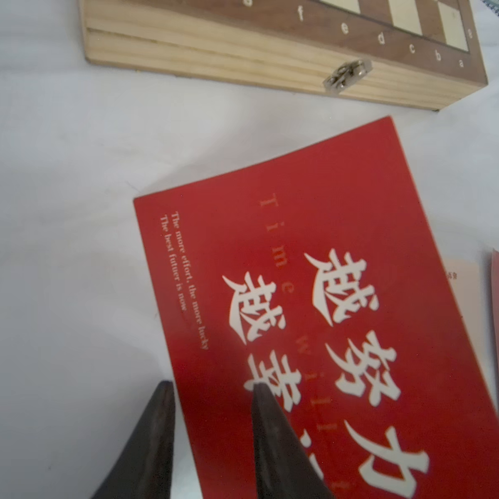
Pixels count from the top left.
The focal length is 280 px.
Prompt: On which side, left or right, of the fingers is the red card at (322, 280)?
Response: Should be right.

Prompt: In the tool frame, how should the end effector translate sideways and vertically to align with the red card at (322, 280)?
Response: Go 3.2 cm right and 3.8 cm up.

